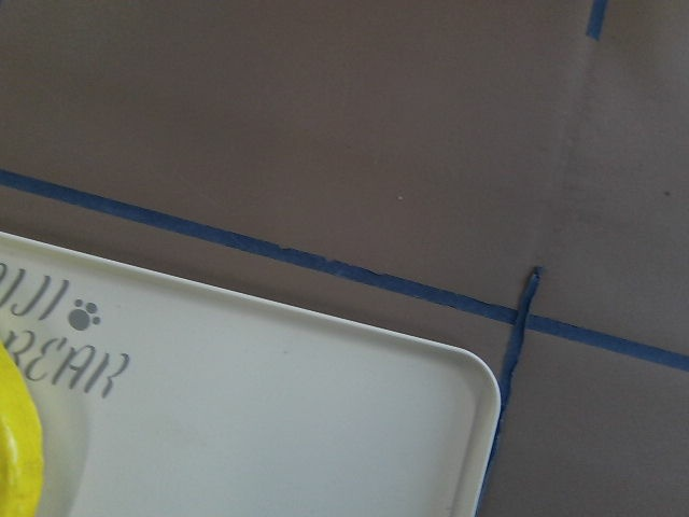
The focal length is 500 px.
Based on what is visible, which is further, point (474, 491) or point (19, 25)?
point (19, 25)

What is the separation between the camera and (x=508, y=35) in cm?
35.1

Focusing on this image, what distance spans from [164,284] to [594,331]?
0.284 meters

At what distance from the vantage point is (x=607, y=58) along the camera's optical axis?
0.353 m

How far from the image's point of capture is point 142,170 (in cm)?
32.8

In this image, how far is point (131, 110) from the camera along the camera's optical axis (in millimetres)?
332

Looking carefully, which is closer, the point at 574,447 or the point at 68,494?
the point at 68,494

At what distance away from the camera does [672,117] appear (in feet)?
1.153

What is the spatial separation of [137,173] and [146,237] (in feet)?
0.140

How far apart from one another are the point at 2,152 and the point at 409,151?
0.267 m

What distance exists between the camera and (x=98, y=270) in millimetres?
318

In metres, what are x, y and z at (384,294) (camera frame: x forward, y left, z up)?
(0.329, -0.026, -0.022)

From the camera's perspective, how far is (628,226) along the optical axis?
0.342 meters

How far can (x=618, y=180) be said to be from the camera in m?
0.345

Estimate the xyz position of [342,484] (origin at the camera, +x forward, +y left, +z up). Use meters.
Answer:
(0.314, 0.001, -0.140)

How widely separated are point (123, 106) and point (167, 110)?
29mm

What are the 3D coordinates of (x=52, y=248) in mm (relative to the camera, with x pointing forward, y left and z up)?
(312, 183, 8)

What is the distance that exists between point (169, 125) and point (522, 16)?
257 millimetres

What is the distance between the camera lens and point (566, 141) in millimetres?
346

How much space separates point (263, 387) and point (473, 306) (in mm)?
146
